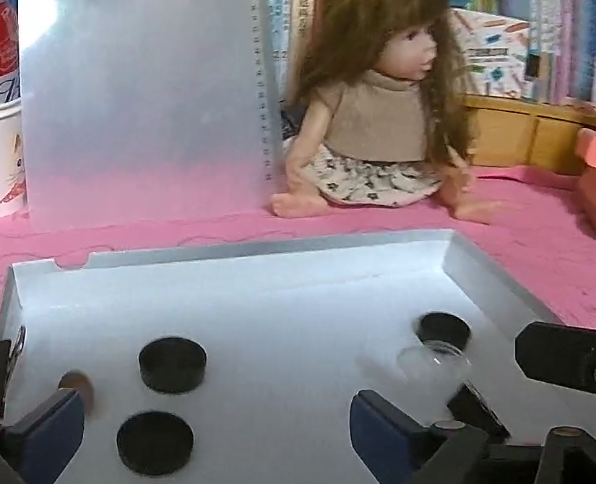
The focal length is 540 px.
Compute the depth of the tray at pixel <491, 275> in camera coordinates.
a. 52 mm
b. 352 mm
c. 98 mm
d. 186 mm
b
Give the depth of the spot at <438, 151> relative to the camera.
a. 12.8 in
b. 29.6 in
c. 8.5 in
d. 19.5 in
d
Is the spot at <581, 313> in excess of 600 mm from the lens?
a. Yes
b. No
b
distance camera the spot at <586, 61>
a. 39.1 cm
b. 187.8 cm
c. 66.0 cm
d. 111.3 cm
c
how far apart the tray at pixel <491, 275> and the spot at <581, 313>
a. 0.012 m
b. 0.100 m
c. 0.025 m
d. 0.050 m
b
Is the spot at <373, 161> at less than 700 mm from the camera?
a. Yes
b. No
a
